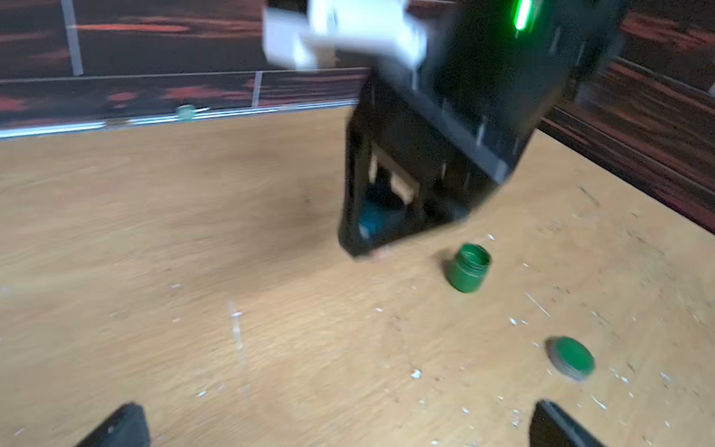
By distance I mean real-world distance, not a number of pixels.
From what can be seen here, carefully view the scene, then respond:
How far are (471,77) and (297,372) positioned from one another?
21.8 cm

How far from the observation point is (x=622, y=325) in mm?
410

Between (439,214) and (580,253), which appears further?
(580,253)

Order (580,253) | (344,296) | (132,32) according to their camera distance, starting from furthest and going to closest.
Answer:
1. (580,253)
2. (132,32)
3. (344,296)

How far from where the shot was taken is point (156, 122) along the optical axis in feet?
1.565

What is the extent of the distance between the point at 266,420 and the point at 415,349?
0.125m

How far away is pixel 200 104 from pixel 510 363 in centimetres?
46.4

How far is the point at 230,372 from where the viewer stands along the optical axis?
26.9 centimetres

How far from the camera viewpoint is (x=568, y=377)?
1.127 ft

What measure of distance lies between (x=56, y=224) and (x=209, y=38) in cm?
27.8

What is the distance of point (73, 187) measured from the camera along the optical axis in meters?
0.351

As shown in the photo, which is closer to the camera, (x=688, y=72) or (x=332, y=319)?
(x=332, y=319)

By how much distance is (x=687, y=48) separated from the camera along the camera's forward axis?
24.13 inches

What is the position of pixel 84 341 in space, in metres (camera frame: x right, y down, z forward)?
(-0.182, 0.073, 0.256)

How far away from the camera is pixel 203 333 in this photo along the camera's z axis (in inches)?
11.13

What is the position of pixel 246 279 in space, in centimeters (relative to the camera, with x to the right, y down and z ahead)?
(-9.3, 4.3, 32.7)

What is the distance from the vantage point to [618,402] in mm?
340

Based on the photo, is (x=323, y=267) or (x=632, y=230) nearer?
(x=323, y=267)

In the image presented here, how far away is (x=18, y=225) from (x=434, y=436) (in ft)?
1.167

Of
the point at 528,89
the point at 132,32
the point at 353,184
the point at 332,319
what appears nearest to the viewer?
the point at 528,89

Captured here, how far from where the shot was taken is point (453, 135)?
14.2cm

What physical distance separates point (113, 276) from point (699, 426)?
475 mm

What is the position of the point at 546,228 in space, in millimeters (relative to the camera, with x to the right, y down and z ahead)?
(232, 4, 510)
